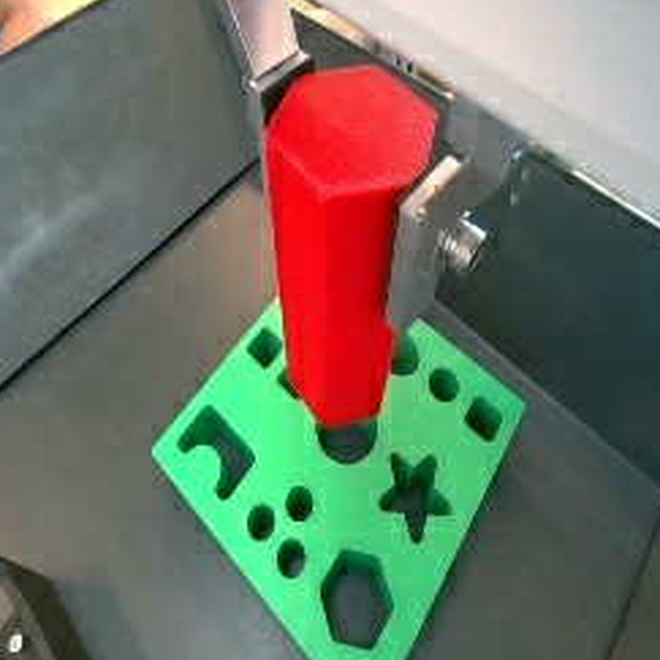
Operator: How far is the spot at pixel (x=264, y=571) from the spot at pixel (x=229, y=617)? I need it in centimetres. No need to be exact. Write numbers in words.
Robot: Six centimetres
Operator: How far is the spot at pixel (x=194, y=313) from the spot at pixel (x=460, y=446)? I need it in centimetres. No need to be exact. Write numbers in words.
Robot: Thirty centimetres
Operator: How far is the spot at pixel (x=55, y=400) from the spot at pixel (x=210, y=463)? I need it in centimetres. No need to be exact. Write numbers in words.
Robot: Twenty centimetres
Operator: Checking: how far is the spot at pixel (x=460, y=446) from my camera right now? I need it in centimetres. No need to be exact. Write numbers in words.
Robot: Thirty-six centimetres
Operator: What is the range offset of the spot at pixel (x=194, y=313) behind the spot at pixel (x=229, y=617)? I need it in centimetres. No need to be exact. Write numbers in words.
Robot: Fourteen centimetres
